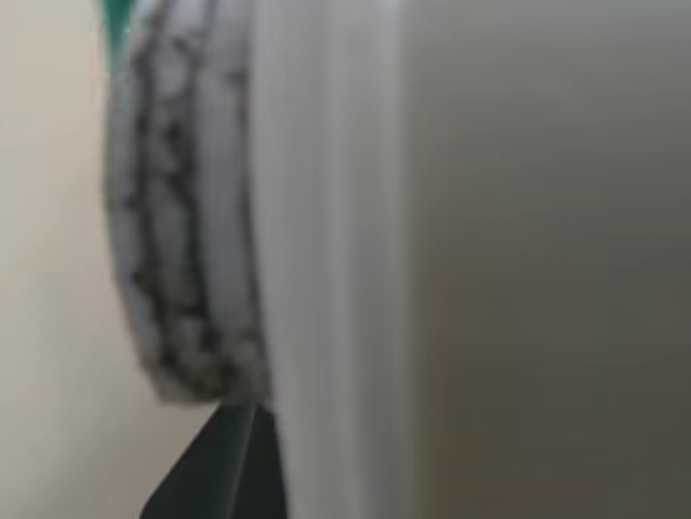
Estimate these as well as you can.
Tell me the distance from the camera to point [460, 410]. Measure in inches. Leave out the unit.

2.1

What is the direct line distance between point [340, 98] and point [460, 410] in inches? Leave out the unit.

0.7

Tell me how far it is between point [412, 300] and point [657, 175]. Measure in inches. Leave out the unit.

0.6

